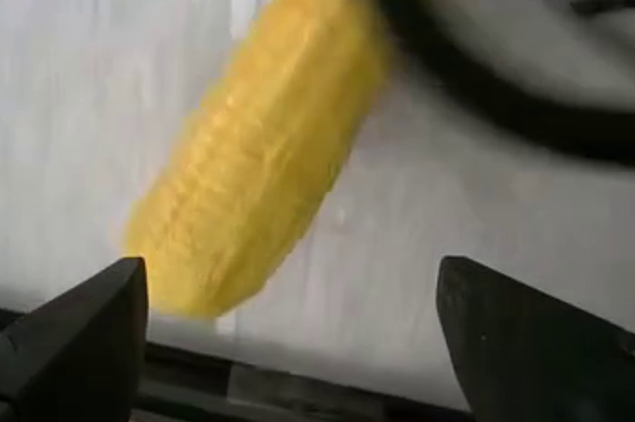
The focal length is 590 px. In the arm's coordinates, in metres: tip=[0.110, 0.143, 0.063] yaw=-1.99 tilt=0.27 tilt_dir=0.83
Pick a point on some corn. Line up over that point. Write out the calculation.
Corn: at (269, 125)
Where the gripper would land: (330, 193)
Offset right in the picture ≈ -0.011 m
Offset up in the picture ≈ 0.026 m
Picture right, in the arm's axes = (cos(yaw), sin(yaw)) = (cos(-1.99), sin(-1.99)) = (-0.407, -0.913)
Picture up, in the arm's axes = (-sin(yaw), cos(yaw)) = (0.913, -0.407)
Move = offset right * picture right + offset up * picture up = -0.011 * (-0.407, -0.913) + 0.026 * (0.913, -0.407) = (0.028, -0.001) m
New position = tip + move = (0.110, 0.143) + (0.028, -0.001) = (0.138, 0.142) m
Length of the move = sqrt(0.028^2 + (-0.001)^2) = 0.028 m
Lined up before the move (within 0.02 m)? 0.028 >= 0.02, so no
